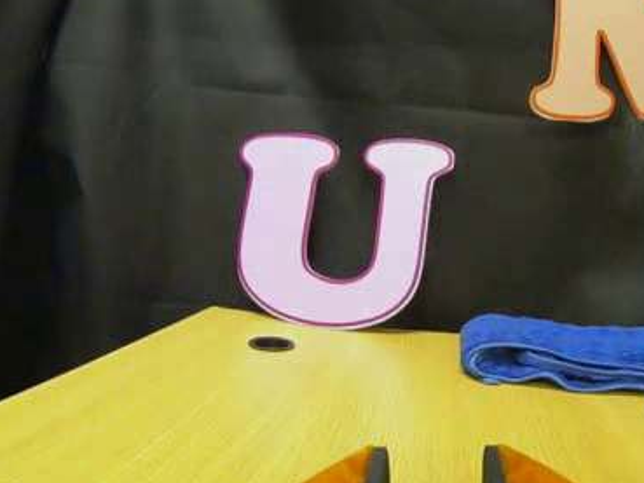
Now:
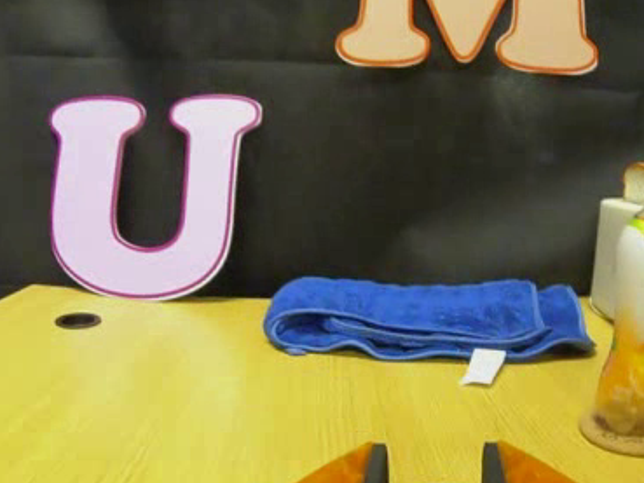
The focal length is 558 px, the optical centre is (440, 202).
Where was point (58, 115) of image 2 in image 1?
[250, 149]
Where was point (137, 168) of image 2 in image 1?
[329, 204]
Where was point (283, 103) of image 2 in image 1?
[475, 151]
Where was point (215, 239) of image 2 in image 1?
[405, 275]
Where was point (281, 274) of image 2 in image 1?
[467, 311]
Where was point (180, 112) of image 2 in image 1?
[375, 154]
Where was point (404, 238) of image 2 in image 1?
[581, 282]
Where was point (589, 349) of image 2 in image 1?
out of view
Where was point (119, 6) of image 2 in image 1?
[312, 48]
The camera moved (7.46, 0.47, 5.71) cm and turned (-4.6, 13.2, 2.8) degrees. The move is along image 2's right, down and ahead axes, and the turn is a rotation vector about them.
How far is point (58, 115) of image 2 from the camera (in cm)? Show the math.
Same point in image 1: (250, 149)
Lens distortion: too large to triangulate
Estimated depth: about 66.9 cm
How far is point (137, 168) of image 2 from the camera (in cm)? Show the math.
Same point in image 1: (329, 204)
Lens distortion: too large to triangulate
Estimated depth: about 70.2 cm
